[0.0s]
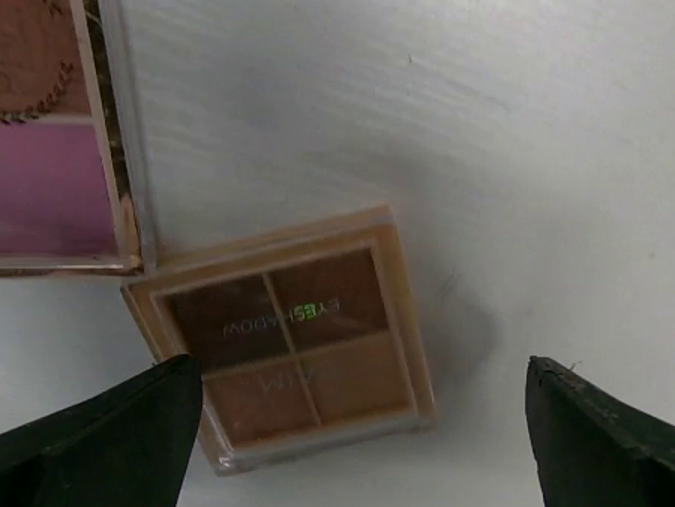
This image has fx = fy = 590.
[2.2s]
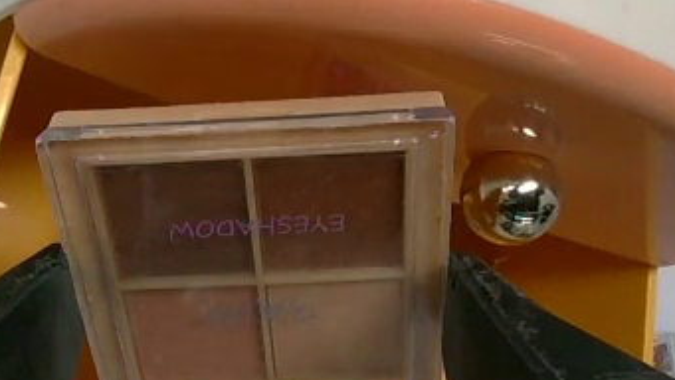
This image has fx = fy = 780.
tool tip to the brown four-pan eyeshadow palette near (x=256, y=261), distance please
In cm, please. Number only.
1.4
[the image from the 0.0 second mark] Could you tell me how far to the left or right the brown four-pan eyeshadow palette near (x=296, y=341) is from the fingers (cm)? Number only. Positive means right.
-1.8
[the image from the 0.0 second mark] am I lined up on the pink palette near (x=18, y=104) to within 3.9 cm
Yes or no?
no
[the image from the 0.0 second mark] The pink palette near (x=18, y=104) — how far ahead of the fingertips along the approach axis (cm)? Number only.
2.9
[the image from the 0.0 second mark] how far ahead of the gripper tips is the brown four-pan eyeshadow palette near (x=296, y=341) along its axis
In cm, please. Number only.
1.2
